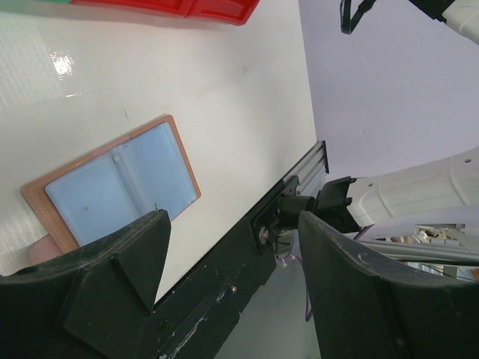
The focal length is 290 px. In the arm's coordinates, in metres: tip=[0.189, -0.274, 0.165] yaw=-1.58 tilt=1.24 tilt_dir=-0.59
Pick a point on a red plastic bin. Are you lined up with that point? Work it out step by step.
Red plastic bin: at (232, 11)
Where the gripper would land, going straight down: (77, 204)
Offset right in the picture ~ 0.166 m
Offset up in the picture ~ 0.232 m
Picture right, in the arm's axes = (cos(yaw), sin(yaw)) = (cos(-1.58), sin(-1.58)) = (-0.009, -1.000)
Picture up, in the arm's axes = (-sin(yaw), cos(yaw)) = (1.000, -0.009)
Move = offset right * picture right + offset up * picture up = 0.166 * (-0.009, -1.000) + 0.232 * (1.000, -0.009) = (0.231, -0.168) m
New position = tip + move = (0.189, -0.274) + (0.231, -0.168) = (0.420, -0.442) m
Distance to move = sqrt(0.231**2 + (-0.168)**2) = 0.286 m
Lined up (within 0.02 m)? 0.286 >= 0.02, so no
